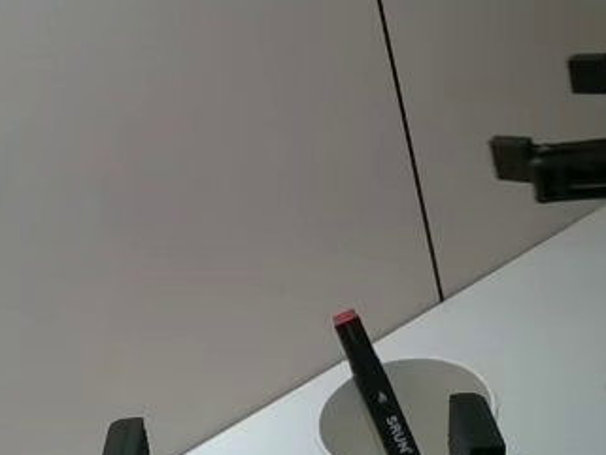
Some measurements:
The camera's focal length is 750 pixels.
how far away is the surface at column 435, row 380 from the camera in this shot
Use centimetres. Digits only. 38.6
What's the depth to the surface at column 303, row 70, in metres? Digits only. 0.530
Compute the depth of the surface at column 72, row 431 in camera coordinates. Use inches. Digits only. 19.8
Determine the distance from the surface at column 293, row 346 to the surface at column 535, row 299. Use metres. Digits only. 0.201
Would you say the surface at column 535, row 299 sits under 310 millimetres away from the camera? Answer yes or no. No.
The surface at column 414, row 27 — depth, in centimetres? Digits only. 57.1
